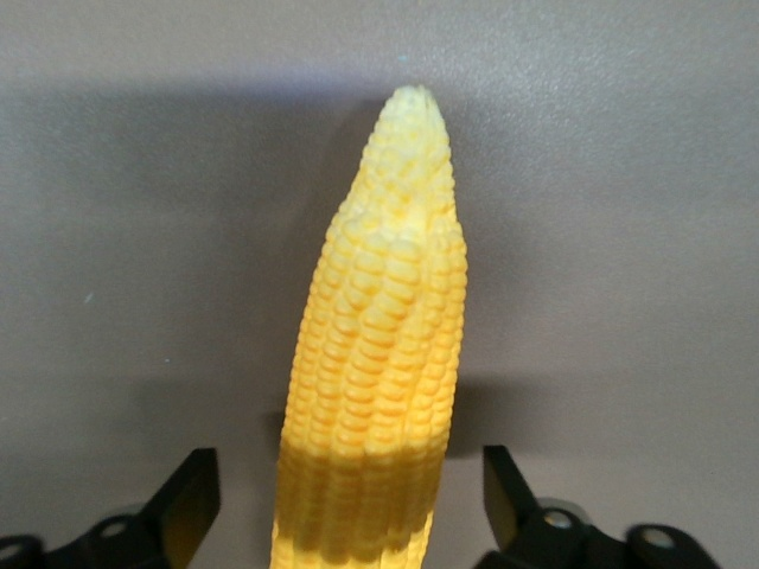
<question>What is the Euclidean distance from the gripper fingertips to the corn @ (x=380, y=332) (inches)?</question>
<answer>3</answer>
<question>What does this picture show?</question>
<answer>A yellow ear of corn lies on a plain grey surface between the two black fingers of a gripper.</answer>
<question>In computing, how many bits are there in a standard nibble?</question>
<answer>Four bits</answer>
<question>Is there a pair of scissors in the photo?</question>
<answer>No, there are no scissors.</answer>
